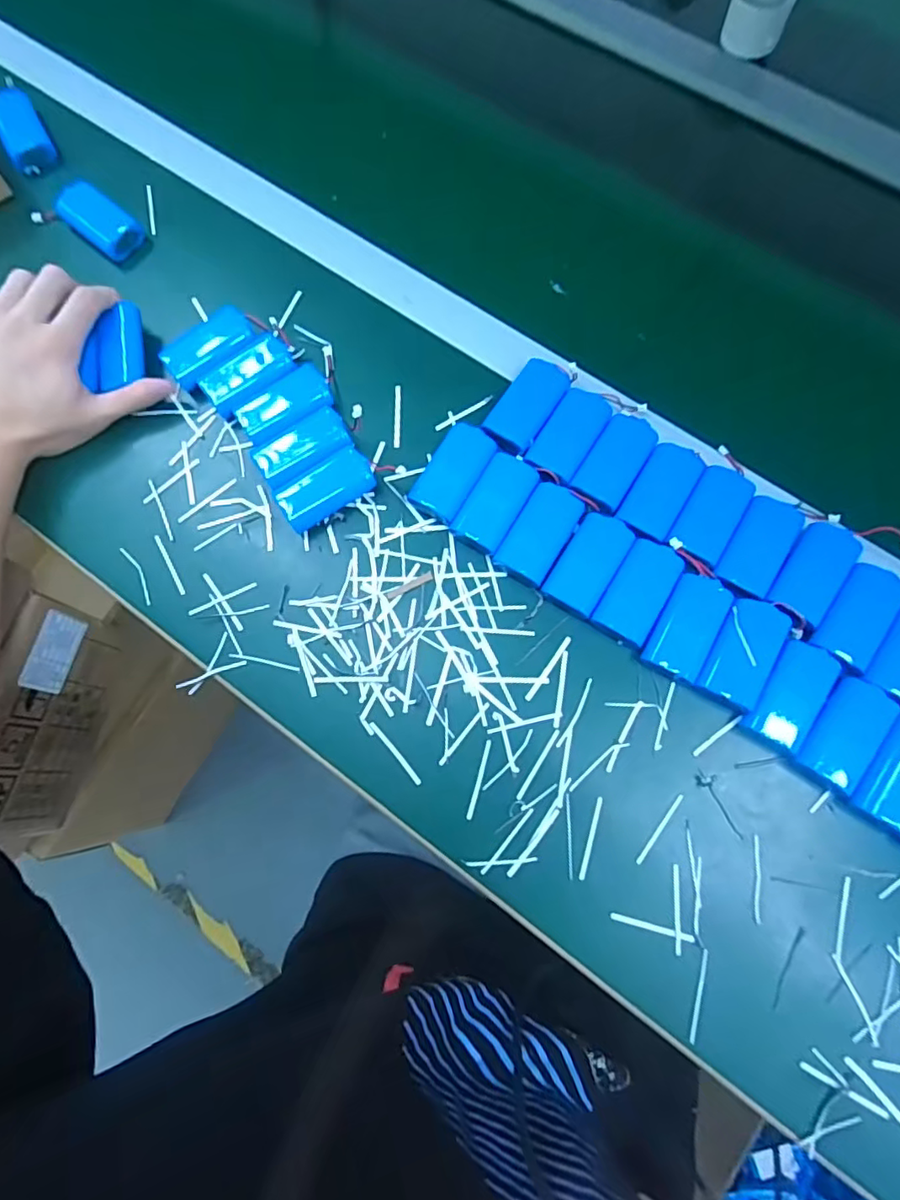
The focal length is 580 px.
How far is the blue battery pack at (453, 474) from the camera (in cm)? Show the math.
Edge pixels: (479, 428), (425, 512)
True span ≈ 7.1 cm
Apparent span = √((479 − 425)² + (512 − 428)²) = 100 px
Distance = focal length × true span / apparent span = 580 × 7.1 / 100 = 41.2 cm
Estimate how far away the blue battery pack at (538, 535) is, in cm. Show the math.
Edge pixels: (567, 489), (514, 576)
True span ≈ 7.0 cm
Apparent span = √((567 − 514)² + (576 − 489)²) = 102 px
Distance = focal length × true span / apparent span = 580 × 7.0 / 102 = 39.8 cm
